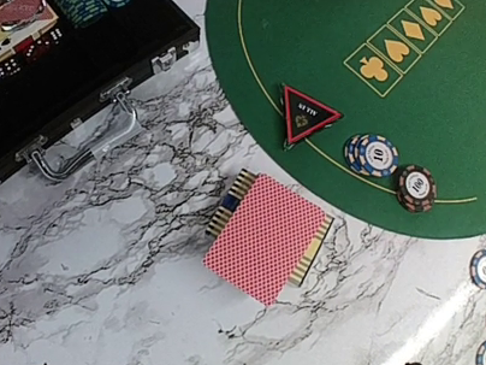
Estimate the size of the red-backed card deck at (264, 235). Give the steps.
Real size ≈ 8.7 cm
Edge pixels: (235, 285), (292, 191)
Size in the image = √((292 − 235)² + (285 − 191)²) = 110 px
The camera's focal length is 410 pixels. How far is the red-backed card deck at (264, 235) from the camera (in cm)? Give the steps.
Depth = focal length × real size / size in the image = 410 × 8.7 / 110 = 32.4 cm
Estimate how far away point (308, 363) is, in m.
0.315
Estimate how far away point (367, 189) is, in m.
0.362
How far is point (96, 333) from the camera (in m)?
0.318
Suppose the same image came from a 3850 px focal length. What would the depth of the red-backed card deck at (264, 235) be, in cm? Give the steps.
Depth = focal length × real size / size in the image = 3850 × 8.7 / 110 = 304.5 cm
